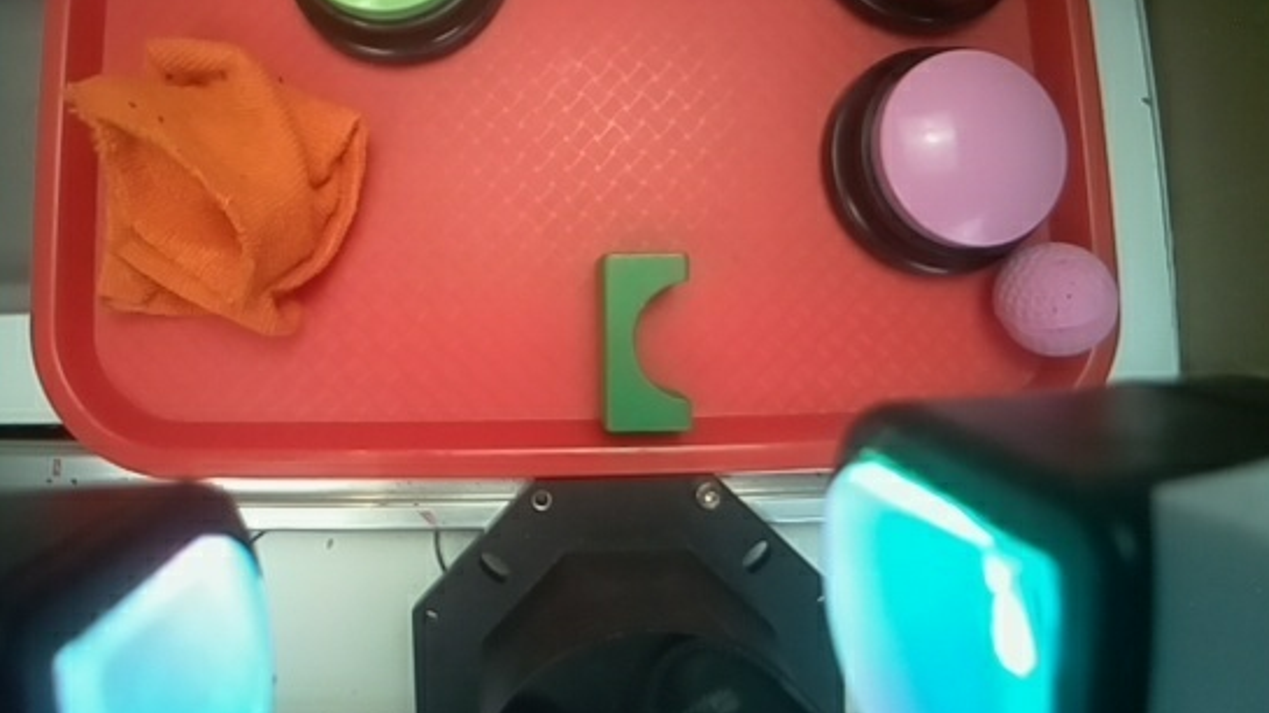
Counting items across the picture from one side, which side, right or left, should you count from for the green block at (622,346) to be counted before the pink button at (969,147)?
Left.
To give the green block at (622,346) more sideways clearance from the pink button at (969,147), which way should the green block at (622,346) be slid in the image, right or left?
Left.
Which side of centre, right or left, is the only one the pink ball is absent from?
Left.
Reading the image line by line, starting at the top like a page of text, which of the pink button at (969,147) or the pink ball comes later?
The pink ball.
